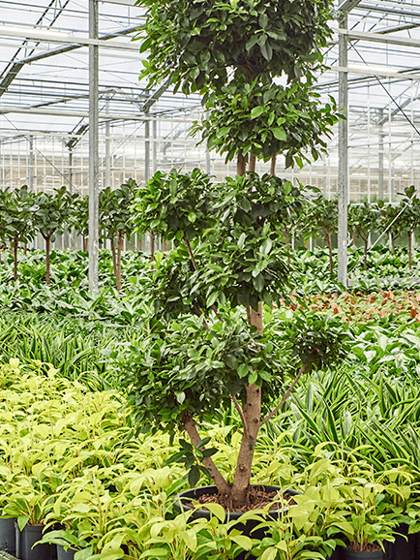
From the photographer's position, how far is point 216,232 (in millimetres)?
3025

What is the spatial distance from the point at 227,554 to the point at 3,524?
3.67 feet

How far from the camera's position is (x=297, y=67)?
329 centimetres

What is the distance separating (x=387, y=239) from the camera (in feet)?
54.3

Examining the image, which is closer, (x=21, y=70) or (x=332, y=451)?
(x=332, y=451)

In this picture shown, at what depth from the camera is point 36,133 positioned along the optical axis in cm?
1936

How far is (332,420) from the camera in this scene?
151 inches

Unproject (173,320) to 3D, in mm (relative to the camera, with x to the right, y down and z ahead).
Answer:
(-146, 162, 3283)

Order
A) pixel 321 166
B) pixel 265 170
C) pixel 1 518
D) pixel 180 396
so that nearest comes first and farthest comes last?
pixel 180 396 < pixel 1 518 < pixel 265 170 < pixel 321 166

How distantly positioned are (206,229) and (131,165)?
61.0 ft

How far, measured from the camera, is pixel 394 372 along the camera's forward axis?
4851 millimetres

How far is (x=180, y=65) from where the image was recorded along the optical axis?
318cm

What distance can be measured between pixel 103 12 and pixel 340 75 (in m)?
4.27

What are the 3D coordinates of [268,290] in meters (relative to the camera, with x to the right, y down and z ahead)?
(0.22, 0.04, 2.98)

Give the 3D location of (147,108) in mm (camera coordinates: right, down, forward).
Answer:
(-1366, -3762, 17763)

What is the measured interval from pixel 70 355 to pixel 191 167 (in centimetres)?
1492

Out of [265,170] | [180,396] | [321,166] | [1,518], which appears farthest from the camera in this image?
[321,166]

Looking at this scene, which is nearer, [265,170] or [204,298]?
[204,298]

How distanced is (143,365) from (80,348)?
3.06 meters

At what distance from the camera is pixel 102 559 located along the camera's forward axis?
9.17 feet

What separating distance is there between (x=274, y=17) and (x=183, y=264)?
1.00 meters

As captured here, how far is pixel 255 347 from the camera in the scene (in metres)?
3.05
